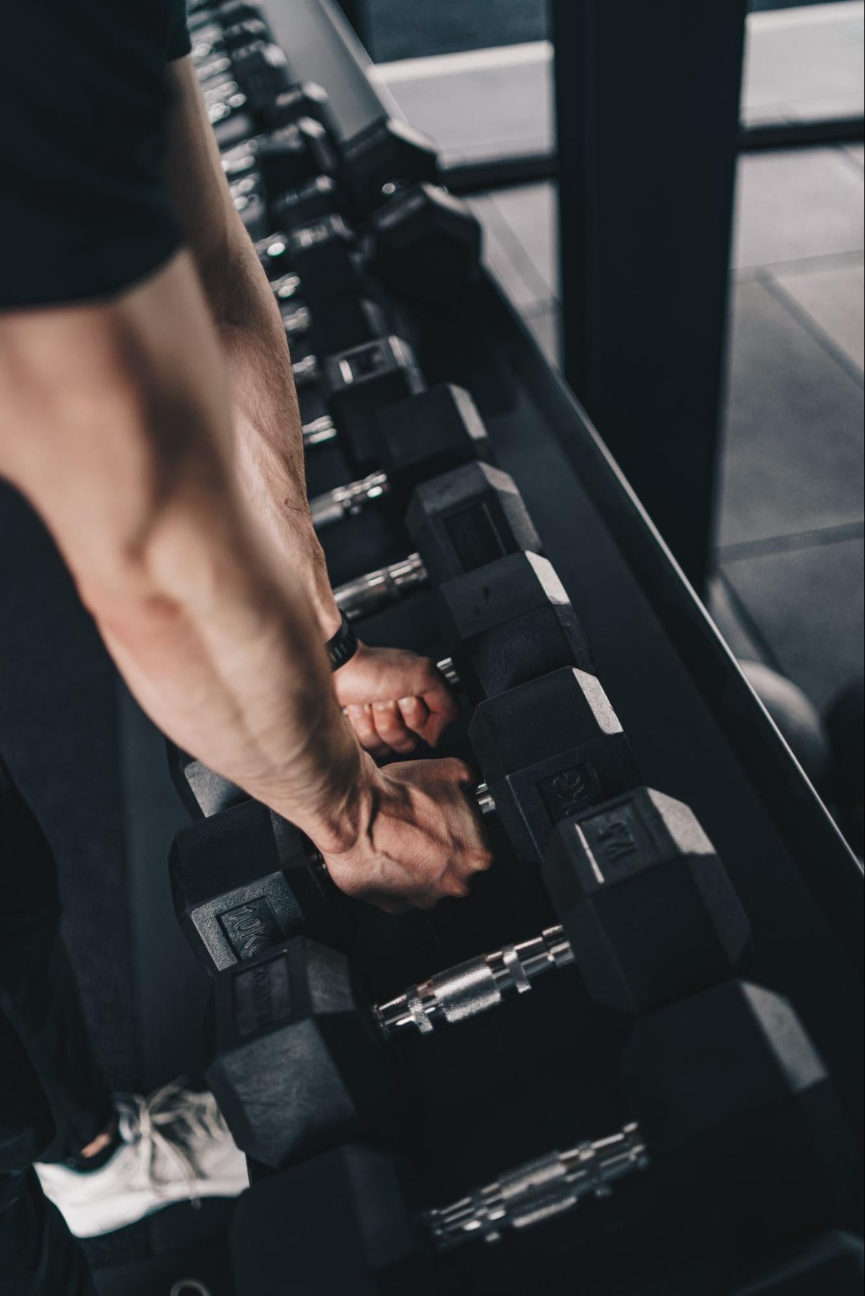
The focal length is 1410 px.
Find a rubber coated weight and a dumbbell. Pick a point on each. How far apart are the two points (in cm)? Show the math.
Rubber coated weight: at (548, 753), depth ≈ 105.0 cm
Dumbbell: at (604, 932), depth ≈ 94.1 cm
Gap across the image ≈ 11.5 cm
Depth gap = 105.0 - 94.1 = 10.9 cm
Distance = √(gap across the image² + depth gap²) = √(11.5² + 10.9²) = 15.8 cm
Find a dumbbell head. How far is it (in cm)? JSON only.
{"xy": [644, 902], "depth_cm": 94.2}
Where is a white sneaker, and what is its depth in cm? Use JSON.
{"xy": [150, 1163], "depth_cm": 138.7}
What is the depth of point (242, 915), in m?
1.07
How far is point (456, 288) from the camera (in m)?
1.73
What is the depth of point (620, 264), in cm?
146.9
